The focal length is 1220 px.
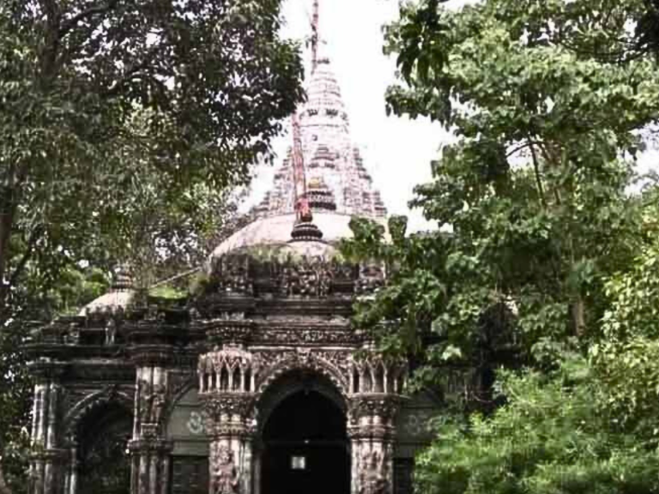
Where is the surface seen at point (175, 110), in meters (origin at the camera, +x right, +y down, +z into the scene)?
(-1.78, -1.58, 14.11)

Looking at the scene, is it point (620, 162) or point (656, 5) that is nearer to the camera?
point (656, 5)

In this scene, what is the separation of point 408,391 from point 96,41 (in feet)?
17.9

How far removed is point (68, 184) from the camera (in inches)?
464

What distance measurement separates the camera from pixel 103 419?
60.4ft

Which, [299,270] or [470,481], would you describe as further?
[299,270]

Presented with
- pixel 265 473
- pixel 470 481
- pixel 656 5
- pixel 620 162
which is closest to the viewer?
pixel 656 5

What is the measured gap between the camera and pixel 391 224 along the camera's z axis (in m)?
14.7

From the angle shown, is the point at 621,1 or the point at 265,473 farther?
the point at 265,473

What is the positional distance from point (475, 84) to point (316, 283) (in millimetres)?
3676

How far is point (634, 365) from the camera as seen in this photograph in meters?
9.31

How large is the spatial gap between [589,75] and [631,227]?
168cm

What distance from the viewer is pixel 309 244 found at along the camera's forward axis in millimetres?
16296

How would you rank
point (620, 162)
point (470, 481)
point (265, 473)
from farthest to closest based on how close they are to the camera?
point (265, 473) → point (620, 162) → point (470, 481)

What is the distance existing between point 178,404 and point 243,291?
6.19 ft

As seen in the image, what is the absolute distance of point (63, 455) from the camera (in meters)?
17.6

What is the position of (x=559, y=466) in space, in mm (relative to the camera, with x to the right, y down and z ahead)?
(2019, 1929, 10786)

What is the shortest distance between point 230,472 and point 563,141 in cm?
562

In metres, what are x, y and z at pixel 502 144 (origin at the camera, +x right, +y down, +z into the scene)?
(1.95, -1.16, 13.86)

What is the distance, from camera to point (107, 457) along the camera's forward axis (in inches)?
895

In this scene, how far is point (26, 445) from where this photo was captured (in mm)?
19033

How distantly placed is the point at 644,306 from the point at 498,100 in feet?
14.8

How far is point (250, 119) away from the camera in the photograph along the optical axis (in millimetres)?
13854
